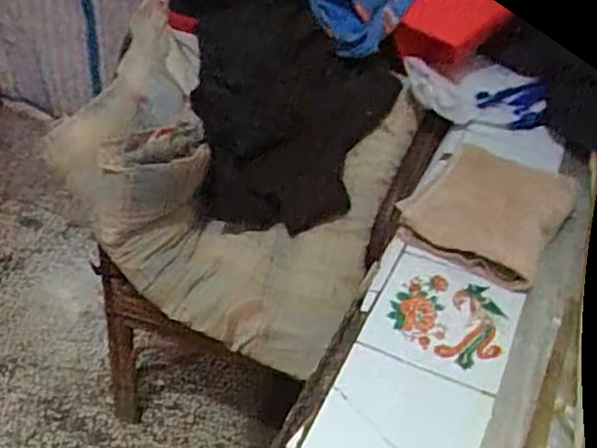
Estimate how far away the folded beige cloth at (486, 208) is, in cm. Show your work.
Edges: (397, 203), (536, 269)
Real size ≈ 19.6 cm
Size in the image = √((536 − 397)² + (269 − 203)²) = 154 px
Focal length ≈ 640 px
Depth = focal length × real size ÷ size in the image = 640 × 19.6 ÷ 154 = 81.5 cm
